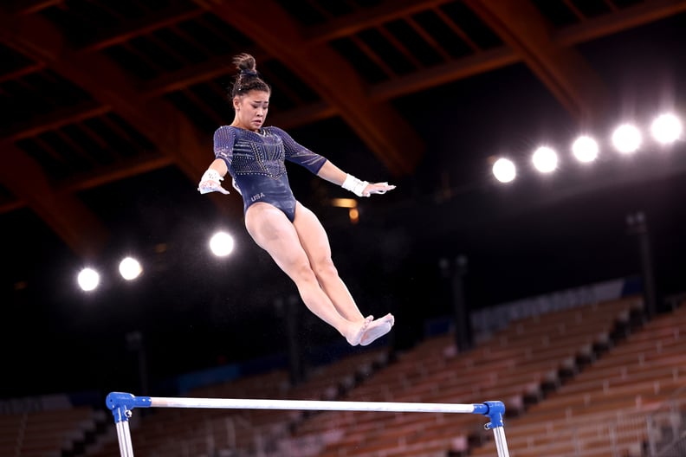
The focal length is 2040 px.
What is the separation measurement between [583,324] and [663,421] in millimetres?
12289

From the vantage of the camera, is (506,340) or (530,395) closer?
(530,395)

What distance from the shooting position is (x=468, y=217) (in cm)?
3569

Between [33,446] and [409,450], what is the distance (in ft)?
38.0

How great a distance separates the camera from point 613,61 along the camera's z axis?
114 feet

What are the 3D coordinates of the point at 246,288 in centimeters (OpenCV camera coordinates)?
(-74, 46, 1572)

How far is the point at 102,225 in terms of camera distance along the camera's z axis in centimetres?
4147

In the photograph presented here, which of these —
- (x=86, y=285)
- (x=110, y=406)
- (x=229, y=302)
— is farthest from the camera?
(x=86, y=285)

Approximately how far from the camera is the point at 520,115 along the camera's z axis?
36.5m

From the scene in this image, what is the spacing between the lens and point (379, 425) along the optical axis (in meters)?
31.2

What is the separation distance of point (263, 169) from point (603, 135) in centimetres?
2284

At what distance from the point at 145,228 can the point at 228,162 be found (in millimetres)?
18047

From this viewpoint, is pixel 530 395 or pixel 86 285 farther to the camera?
pixel 530 395

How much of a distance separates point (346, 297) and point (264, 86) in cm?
126

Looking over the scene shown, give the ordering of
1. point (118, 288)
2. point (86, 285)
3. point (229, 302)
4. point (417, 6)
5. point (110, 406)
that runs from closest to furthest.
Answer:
1. point (110, 406)
2. point (229, 302)
3. point (86, 285)
4. point (118, 288)
5. point (417, 6)

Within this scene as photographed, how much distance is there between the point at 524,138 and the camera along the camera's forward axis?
36219mm

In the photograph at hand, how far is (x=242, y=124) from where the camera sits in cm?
1148

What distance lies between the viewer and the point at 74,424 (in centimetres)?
4003

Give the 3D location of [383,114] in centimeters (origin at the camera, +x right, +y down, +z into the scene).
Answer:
(73, -206, 3691)

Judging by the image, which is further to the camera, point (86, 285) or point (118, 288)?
point (118, 288)

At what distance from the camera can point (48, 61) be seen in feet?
111

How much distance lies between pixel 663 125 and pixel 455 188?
262 inches

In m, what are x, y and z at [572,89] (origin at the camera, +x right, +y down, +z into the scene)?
(3.81, -2.31, 33.97)
